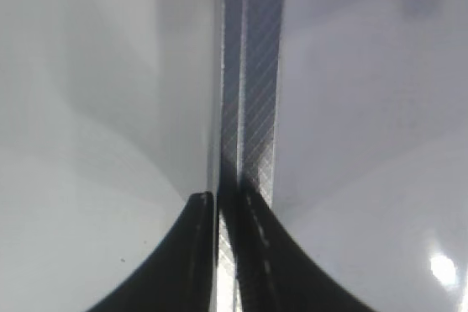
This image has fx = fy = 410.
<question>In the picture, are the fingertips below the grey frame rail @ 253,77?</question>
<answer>Yes.</answer>
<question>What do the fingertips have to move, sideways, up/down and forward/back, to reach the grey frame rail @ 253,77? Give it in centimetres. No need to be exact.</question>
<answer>Right by 1 cm, up by 5 cm and forward by 0 cm.</answer>
